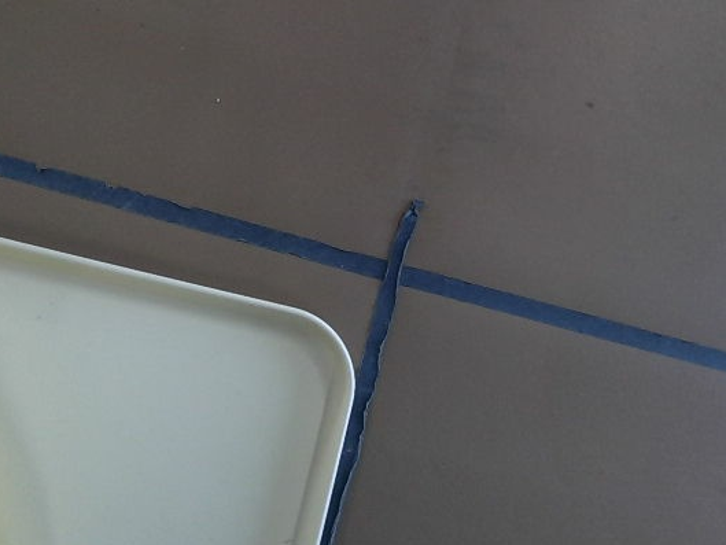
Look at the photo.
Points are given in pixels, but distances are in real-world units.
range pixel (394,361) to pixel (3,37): 0.233 m.
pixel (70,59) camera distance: 0.293 m.
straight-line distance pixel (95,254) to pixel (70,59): 0.091 m.
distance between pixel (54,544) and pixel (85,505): 0.020 m.
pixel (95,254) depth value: 0.285 m.
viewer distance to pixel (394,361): 0.299 m.
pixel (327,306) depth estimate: 0.297 m.
